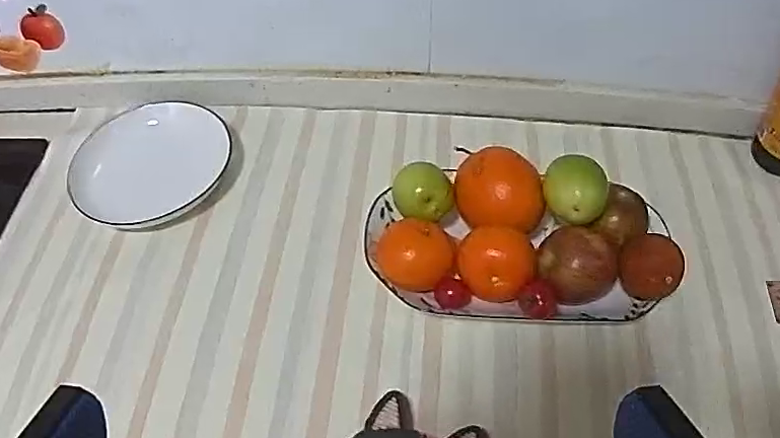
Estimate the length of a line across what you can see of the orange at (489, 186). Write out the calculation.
Physical size ~ 7.3 cm
Edges: (454, 183), (542, 192)
Size in pixels = sqrt((542 - 454)**2 + (192 - 183)**2) = 88 px
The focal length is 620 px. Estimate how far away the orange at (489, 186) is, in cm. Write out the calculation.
Distance = focal length * physical size / size in pixels = 620 * 7.3 / 88 = 51.4 cm
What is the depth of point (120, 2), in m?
0.601
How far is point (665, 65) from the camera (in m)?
0.588
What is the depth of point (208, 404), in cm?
45.6
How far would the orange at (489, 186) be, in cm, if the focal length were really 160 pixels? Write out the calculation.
Distance = focal length * physical size / size in pixels = 160 * 7.3 / 88 = 13.3 cm
